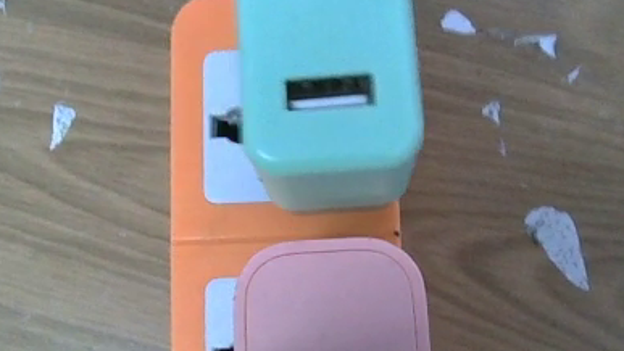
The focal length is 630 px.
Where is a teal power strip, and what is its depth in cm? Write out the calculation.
Position in the image: (331, 97)
Edge pixels: (240, 66), (417, 53)
Size in the image = √((417 − 240)² + (66 − 53)²) = 177 px
Actual size ≈ 2.5 cm
Depth = focal length × actual size ÷ size in the image = 630 × 2.5 ÷ 177 = 8.9 cm
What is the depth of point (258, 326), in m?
0.088
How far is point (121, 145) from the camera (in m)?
0.170
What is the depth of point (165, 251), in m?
0.165
